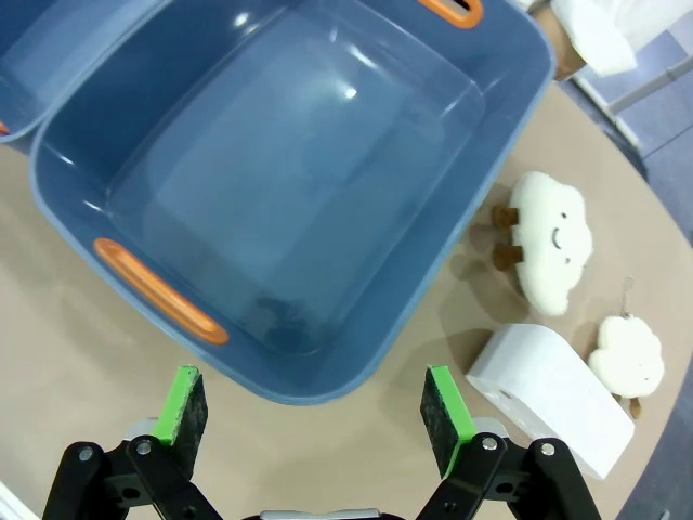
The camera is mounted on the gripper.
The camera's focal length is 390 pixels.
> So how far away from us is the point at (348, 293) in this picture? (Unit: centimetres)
The camera is 24.8 centimetres from the point at (348, 293).
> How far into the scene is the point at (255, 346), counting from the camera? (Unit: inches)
The camera is 8.8 inches from the point at (255, 346).
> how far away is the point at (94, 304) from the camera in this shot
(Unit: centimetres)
Depth: 22.6 centimetres.
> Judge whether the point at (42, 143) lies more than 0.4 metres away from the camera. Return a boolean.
False
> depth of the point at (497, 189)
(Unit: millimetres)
Its depth is about 276 millimetres.
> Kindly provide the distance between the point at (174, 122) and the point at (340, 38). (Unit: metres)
~0.140 metres
